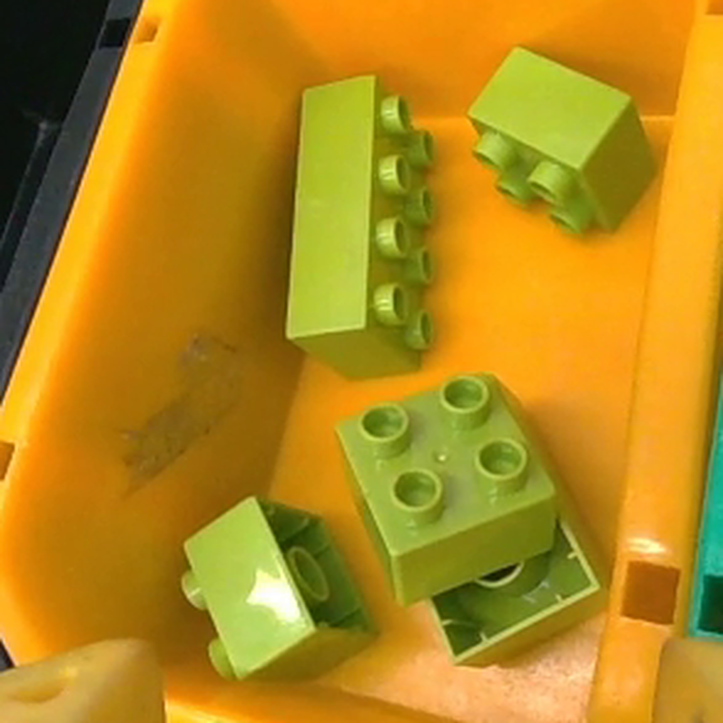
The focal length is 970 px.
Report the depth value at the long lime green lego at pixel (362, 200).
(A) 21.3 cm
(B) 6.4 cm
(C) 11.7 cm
A
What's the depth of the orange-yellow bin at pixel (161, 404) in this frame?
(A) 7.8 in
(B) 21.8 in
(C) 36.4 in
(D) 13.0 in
A
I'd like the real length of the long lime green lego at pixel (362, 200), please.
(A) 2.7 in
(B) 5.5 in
A
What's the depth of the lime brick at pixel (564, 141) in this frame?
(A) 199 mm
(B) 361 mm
A
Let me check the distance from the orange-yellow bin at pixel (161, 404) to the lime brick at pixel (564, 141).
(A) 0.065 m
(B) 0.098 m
B
